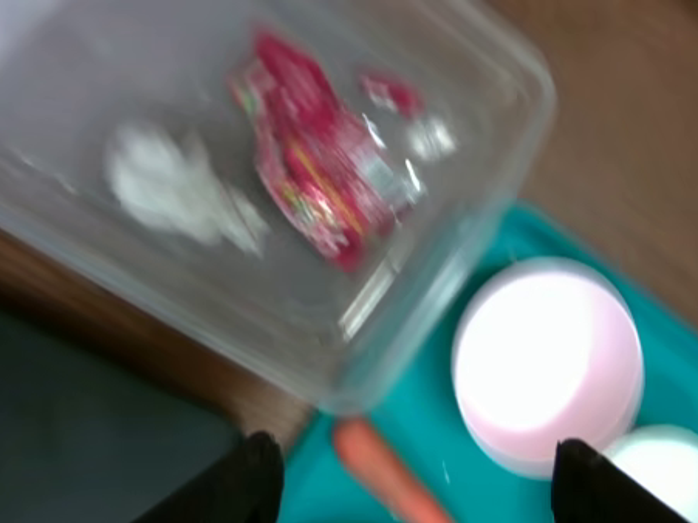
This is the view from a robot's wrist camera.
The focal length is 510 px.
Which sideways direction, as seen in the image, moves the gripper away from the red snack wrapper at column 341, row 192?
right
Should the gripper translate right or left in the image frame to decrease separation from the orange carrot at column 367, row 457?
left
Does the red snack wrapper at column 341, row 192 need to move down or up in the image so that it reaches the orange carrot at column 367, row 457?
down
